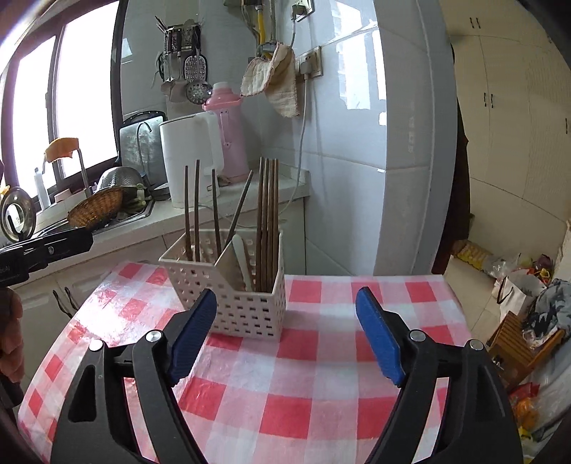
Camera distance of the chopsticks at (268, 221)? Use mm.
289 mm.
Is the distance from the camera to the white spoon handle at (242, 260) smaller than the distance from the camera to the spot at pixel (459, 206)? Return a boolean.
True
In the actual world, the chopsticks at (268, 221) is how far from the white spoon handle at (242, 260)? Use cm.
6.9 cm.
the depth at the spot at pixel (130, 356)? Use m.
0.060 m.
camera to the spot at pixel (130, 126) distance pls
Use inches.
30.0 in.
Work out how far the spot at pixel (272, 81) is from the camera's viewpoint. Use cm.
51.7 cm.
